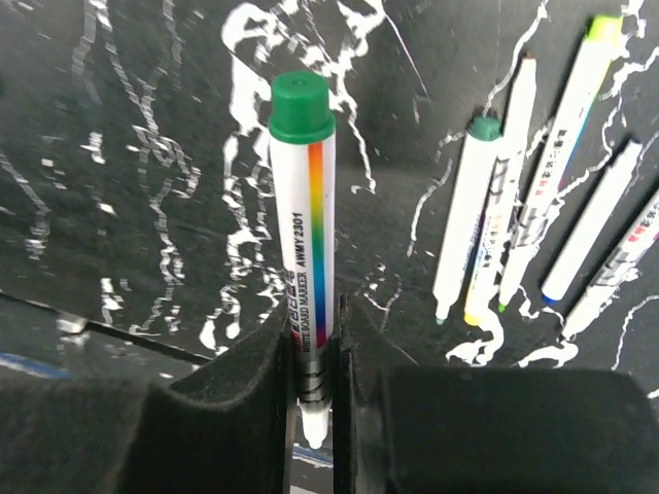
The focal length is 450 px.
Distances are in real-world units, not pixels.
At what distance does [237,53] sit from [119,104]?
0.204 ft

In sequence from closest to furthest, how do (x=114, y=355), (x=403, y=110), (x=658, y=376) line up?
1. (x=403, y=110)
2. (x=658, y=376)
3. (x=114, y=355)

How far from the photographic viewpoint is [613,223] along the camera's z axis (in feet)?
0.631

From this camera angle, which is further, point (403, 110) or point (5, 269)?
point (5, 269)

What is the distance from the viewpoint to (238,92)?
189 mm

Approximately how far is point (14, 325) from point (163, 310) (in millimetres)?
128

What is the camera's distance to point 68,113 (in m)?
0.209

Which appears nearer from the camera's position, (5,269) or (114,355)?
(5,269)

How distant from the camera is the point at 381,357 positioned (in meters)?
0.089

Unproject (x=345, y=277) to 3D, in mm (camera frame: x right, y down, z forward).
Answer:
(9, 16, 237)

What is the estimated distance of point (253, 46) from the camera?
177mm

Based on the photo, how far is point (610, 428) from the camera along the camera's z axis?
31mm

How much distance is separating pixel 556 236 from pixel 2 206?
289 millimetres

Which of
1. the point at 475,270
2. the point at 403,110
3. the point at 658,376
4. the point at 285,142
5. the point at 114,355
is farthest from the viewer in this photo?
the point at 114,355

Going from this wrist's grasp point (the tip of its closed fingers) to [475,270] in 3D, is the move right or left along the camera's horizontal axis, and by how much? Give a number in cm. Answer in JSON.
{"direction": "right", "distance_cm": 7.4}

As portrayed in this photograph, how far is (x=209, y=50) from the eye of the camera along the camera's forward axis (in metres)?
0.181

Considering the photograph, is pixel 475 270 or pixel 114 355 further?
pixel 114 355

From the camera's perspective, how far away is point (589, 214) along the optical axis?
0.186m

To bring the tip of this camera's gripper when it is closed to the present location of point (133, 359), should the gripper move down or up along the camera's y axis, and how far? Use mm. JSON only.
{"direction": "down", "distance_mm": 61}

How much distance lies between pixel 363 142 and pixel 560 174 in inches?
3.17

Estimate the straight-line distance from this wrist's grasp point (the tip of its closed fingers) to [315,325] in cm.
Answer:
4.1

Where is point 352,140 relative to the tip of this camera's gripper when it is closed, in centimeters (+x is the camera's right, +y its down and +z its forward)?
(1.4, -6.4, 4.3)

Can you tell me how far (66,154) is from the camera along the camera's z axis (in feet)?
0.729

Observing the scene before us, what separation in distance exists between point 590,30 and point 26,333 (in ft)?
1.236

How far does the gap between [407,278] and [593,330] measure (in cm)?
10.2

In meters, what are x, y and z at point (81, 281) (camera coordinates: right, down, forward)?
(-0.151, 0.021, 0.275)

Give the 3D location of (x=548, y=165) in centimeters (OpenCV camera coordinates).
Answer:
(8.6, -3.2, 17.3)
